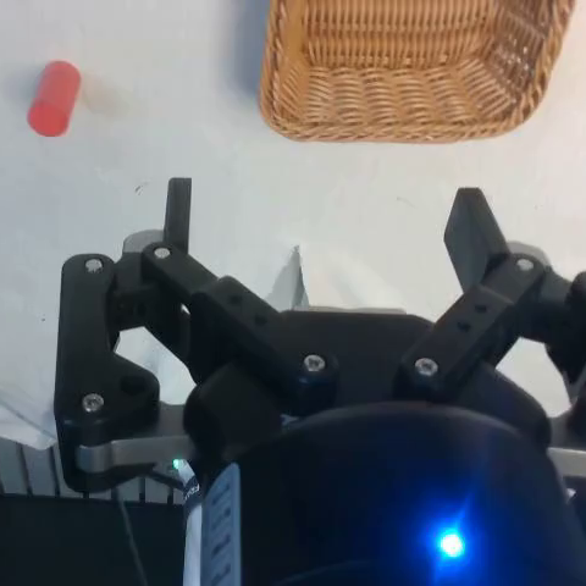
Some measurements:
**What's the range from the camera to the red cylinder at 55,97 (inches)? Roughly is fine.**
21 inches

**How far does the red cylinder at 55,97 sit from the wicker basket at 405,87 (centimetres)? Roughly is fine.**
25 centimetres

